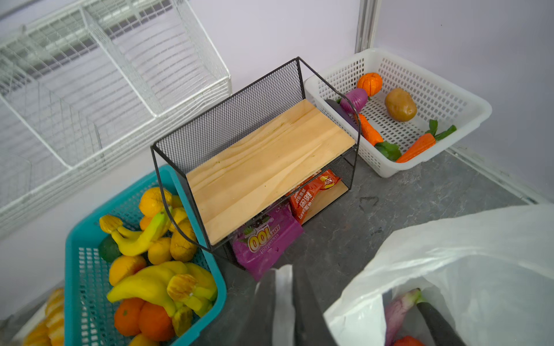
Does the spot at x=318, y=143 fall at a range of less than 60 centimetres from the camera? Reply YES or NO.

YES

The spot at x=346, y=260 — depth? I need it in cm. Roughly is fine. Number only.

40

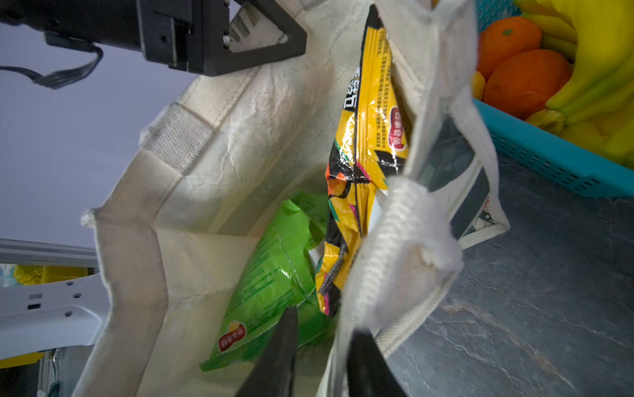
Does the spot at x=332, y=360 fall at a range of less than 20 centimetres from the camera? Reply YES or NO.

YES

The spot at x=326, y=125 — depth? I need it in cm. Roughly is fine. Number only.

21

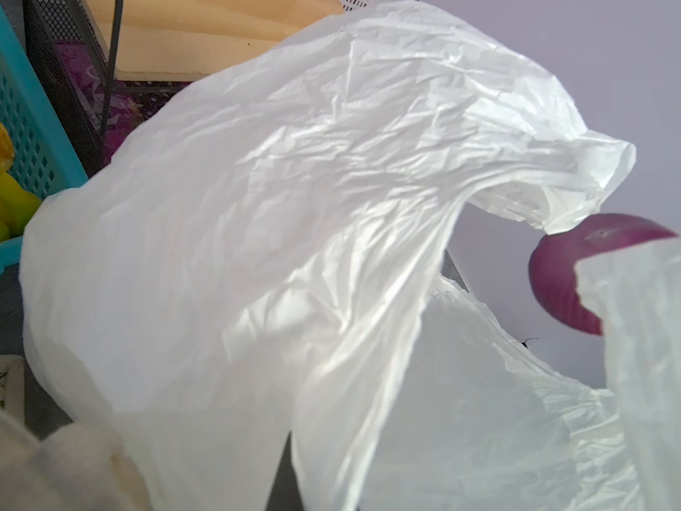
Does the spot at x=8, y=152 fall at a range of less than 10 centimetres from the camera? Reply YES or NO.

NO

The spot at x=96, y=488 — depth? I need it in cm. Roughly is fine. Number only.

8

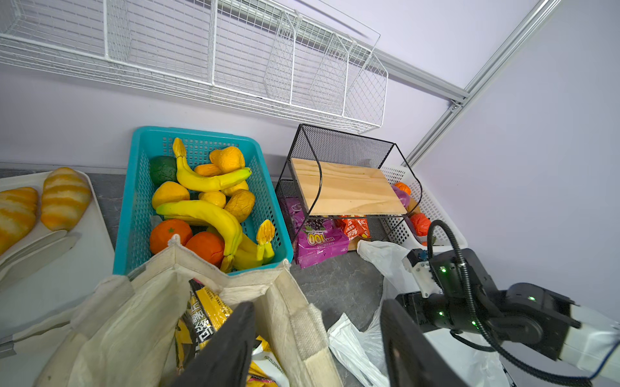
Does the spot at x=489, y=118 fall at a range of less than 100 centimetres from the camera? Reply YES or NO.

YES

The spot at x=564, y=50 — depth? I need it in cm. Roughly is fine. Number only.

56

